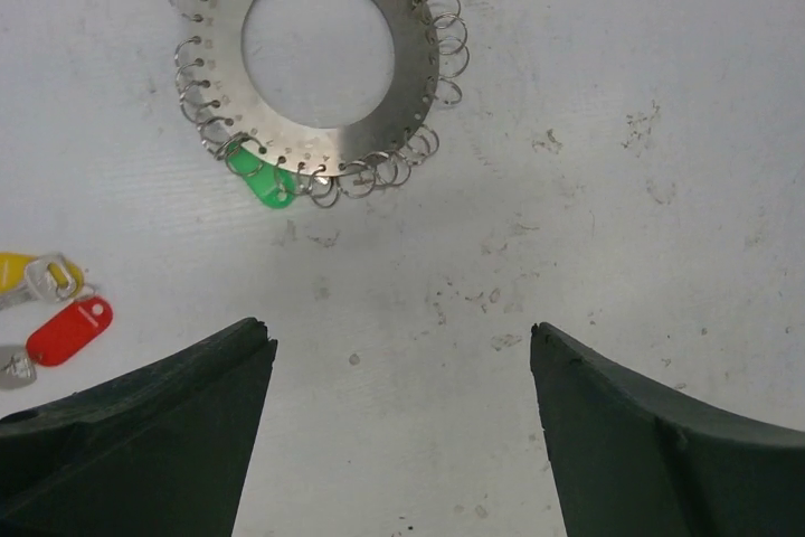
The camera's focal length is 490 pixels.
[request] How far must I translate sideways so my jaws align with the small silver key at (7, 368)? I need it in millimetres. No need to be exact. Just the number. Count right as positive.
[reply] -220
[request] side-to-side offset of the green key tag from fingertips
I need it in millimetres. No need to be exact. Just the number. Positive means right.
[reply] -78
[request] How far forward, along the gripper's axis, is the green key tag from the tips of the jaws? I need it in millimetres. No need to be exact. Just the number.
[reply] 130
